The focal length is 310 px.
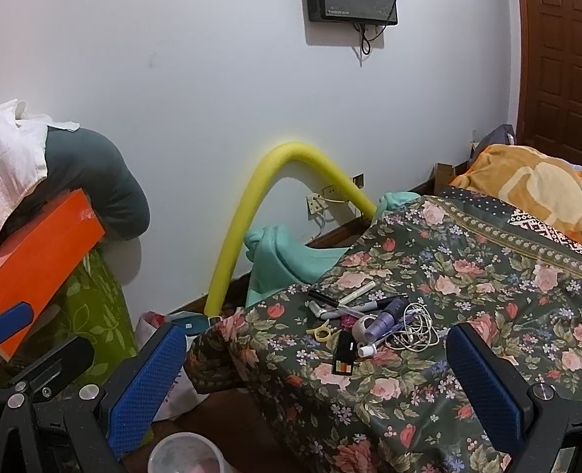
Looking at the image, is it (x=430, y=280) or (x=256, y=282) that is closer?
(x=430, y=280)

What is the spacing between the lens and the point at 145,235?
88.8cm

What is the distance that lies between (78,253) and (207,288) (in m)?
0.737

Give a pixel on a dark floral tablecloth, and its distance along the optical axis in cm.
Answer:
[496, 309], 37.5 cm

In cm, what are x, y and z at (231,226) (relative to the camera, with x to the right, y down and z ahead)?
(-20.5, -3.5, 103.9)

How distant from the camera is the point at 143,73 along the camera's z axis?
69.0cm

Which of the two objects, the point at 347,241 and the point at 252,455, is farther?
the point at 347,241

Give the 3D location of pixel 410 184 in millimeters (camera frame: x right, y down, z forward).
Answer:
(656, -293, 1589)

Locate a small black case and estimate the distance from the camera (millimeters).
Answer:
(345, 356), 367 millimeters

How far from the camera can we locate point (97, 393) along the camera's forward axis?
0.070 metres

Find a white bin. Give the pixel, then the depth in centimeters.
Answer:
(188, 470), 59.1 centimeters

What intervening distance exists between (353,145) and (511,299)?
3.203ft

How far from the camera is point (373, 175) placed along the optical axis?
138.5 centimetres

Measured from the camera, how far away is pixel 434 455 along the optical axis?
0.246 metres

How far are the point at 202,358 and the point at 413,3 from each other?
1625 mm

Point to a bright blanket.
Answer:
[571,209]

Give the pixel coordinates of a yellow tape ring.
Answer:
(320,334)

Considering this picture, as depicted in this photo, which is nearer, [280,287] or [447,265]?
[447,265]

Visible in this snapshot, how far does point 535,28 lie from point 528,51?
25.1 centimetres

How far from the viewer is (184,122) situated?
2.705 ft

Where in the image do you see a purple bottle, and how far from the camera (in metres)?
(385, 321), 0.367 metres

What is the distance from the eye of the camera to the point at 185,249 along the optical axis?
99.1 cm

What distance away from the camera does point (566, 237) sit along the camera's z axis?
0.427 meters
